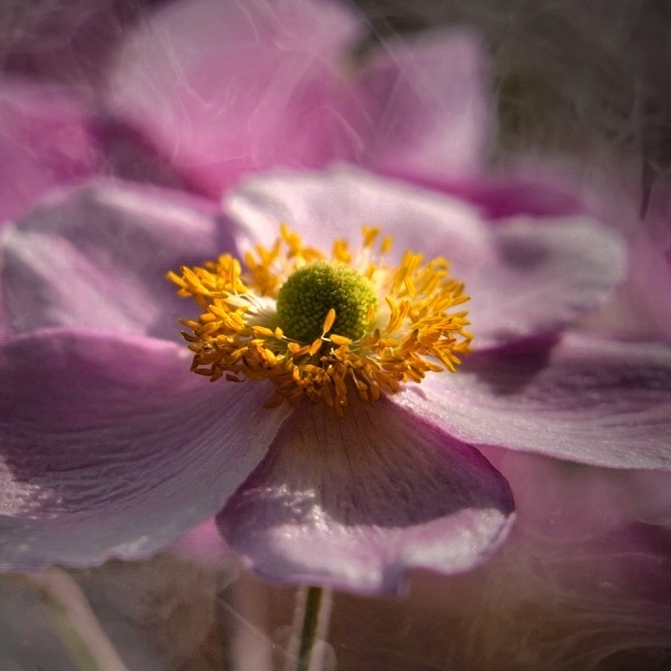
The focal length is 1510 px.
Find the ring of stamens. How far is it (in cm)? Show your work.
Location: (323, 355)
Edge pixels: (181, 320), (465, 326)
Apparent size = sqrt((465 - 181)**2 + (326 - 320)**2) = 284 px
Physical size ~ 2.0 cm
Distance = focal length * physical size / apparent size = 1510 * 2.0 / 284 = 10.6 cm
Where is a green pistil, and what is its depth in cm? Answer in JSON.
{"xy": [322, 298], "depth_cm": 10.8}
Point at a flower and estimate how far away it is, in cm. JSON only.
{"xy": [328, 390], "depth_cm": 10.2}
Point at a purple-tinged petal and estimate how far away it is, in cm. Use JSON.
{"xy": [74, 450], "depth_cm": 10.1}
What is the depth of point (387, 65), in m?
0.126
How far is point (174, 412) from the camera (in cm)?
10.6
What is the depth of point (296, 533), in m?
0.091
